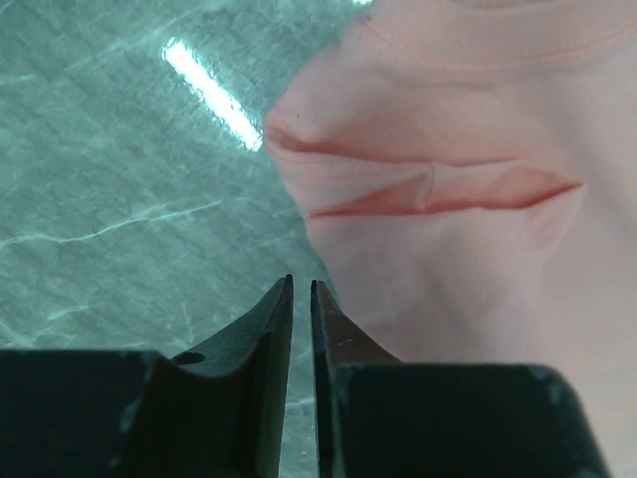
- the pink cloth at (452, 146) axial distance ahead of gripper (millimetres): 48
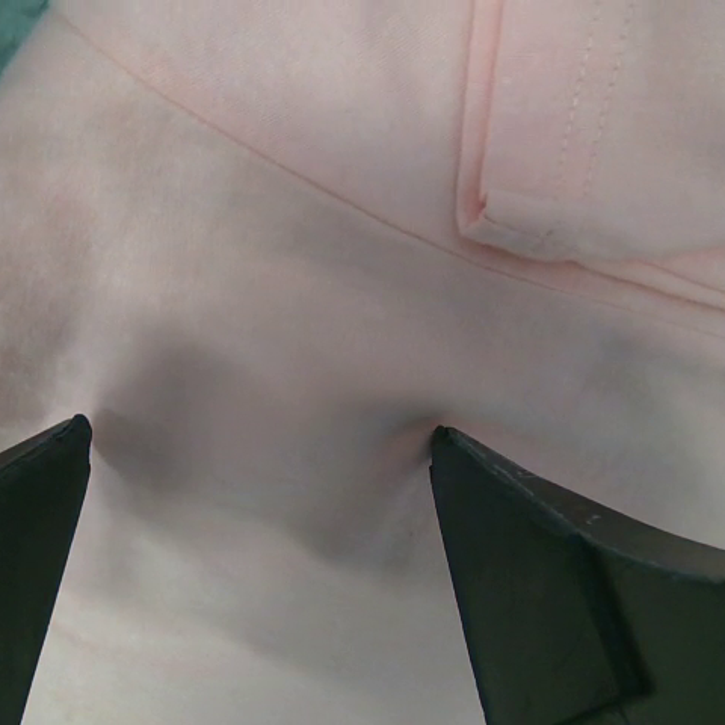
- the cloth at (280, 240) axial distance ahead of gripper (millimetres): 32
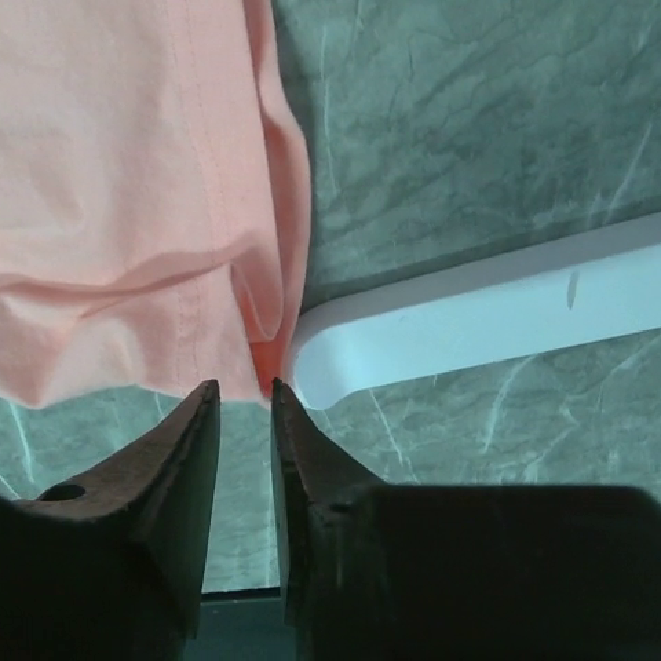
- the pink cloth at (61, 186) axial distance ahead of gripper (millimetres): 67
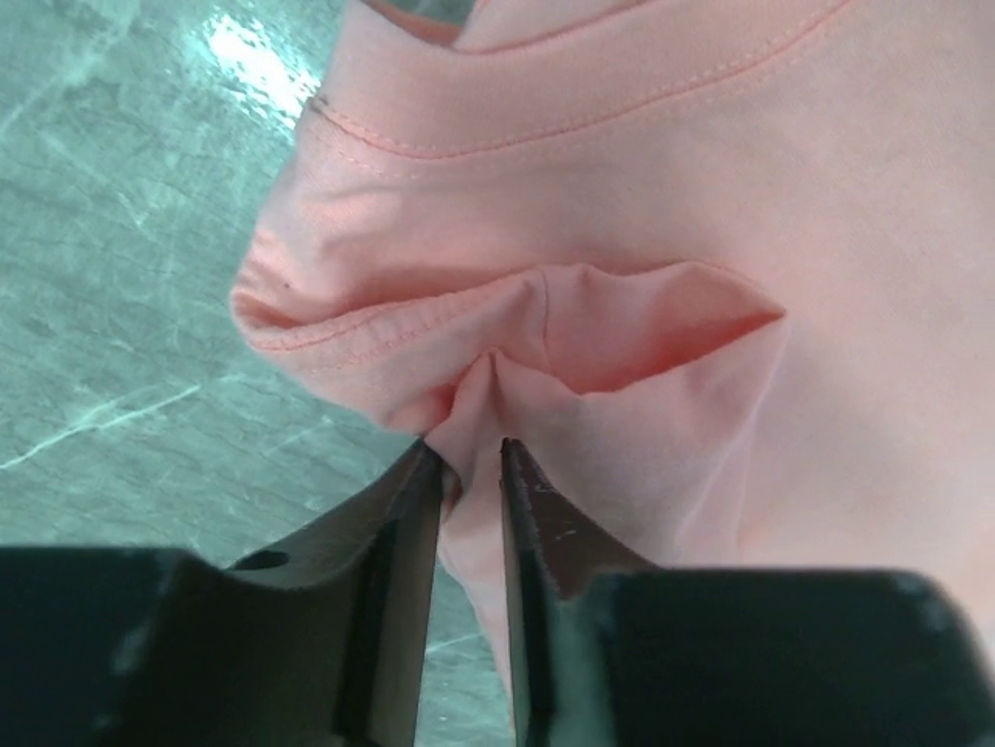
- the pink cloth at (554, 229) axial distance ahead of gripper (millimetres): 29
